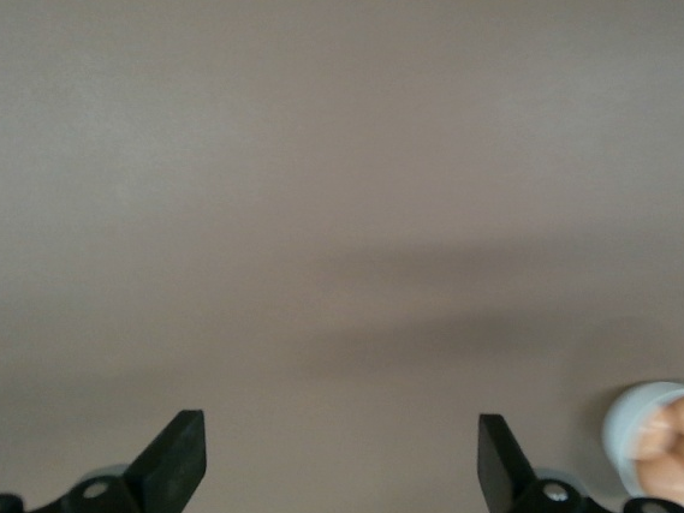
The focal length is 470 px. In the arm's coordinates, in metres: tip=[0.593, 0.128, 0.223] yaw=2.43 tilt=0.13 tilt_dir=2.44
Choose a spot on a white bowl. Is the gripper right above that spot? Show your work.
White bowl: pixel (631, 409)
Spot straight below the gripper: (325, 294)
Offset right in the picture ≈ 0.275 m
Offset up in the picture ≈ -0.115 m
Picture right, in the arm's axes = (cos(yaw), sin(yaw)) = (cos(2.43), sin(2.43)) = (-0.757, 0.653)
Picture up, in the arm's axes = (-sin(yaw), cos(yaw)) = (-0.653, -0.757)
Move = offset right × picture right + offset up × picture up = 0.275 × (-0.757, 0.653) + (-0.115) × (-0.653, -0.757) = (-0.133, 0.267) m
Target = tip + move = (0.593, 0.128) + (-0.133, 0.267) = (0.460, 0.395) m
Distance to move = √((-0.133)² + 0.267²) = 0.298 m
Lined up (within 0.02 m)? 0.298 ≥ 0.02, so no
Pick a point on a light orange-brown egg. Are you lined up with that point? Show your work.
Light orange-brown egg: pixel (666, 477)
Spot straight below the gripper: (325, 294)
Offset right in the picture ≈ 0.297 m
Offset up in the picture ≈ -0.172 m
Picture right, in the arm's axes = (cos(yaw), sin(yaw)) = (cos(2.43), sin(2.43)) = (-0.757, 0.653)
Picture up, in the arm's axes = (-sin(yaw), cos(yaw)) = (-0.653, -0.757)
Move = offset right × picture right + offset up × picture up = 0.297 × (-0.757, 0.653) + (-0.172) × (-0.653, -0.757) = (-0.113, 0.324) m
Target = tip + move = (0.593, 0.128) + (-0.113, 0.324) = (0.480, 0.452) m
Distance to move = √((-0.113)² + 0.324²) = 0.343 m
Lined up (within 0.02 m)? 0.343 ≥ 0.02, so no
